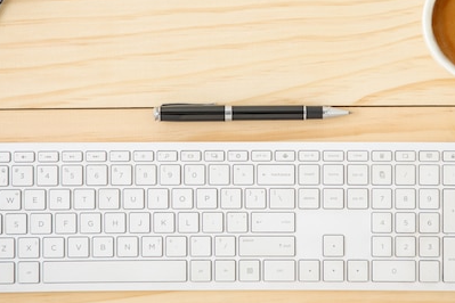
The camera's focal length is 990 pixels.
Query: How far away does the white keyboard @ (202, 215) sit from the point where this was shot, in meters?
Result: About 0.757 meters.
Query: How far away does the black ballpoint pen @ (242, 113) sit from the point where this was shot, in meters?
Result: About 0.761 meters.
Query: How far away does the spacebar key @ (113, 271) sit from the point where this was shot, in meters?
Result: About 0.755 meters.
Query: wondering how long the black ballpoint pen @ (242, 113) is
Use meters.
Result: About 0.149 meters.
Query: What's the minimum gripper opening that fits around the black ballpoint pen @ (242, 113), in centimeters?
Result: About 1.1 centimeters.
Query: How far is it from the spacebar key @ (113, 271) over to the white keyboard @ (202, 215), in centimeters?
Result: About 8.0 centimeters.
